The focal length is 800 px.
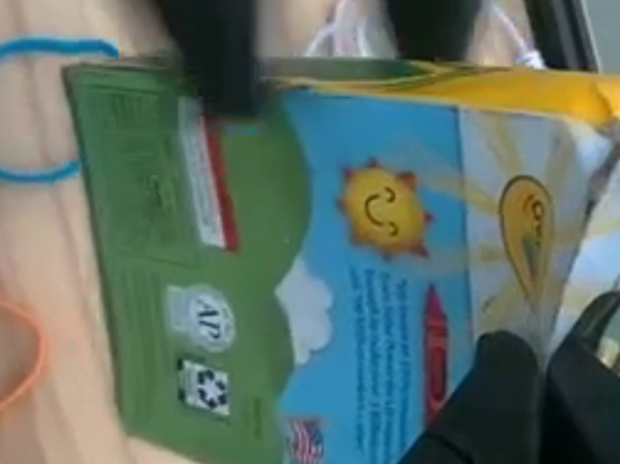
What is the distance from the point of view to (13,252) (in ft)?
0.949

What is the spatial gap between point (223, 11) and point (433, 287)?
0.043 metres

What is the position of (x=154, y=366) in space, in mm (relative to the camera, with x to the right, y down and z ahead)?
(-25, 23, 142)

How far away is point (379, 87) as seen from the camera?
105 millimetres

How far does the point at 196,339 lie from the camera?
134 millimetres

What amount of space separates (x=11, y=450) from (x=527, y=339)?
227mm

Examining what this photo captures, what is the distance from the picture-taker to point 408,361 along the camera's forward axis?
11.0 centimetres

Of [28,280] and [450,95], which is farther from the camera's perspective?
[28,280]

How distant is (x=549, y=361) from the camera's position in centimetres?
9.1

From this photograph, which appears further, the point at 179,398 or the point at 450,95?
the point at 179,398

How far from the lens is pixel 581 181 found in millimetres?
86

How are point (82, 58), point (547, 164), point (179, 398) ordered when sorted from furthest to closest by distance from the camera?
point (82, 58) > point (179, 398) > point (547, 164)

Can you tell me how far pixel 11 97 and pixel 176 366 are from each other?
0.615ft

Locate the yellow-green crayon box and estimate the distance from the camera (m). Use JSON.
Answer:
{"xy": [401, 275], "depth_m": 0.108}

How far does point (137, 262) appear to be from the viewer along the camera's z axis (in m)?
0.137

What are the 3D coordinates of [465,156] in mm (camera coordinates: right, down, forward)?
(19, -9, 96)

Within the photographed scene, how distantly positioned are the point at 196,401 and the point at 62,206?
0.175m

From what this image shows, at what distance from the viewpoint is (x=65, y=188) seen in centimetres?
29.8
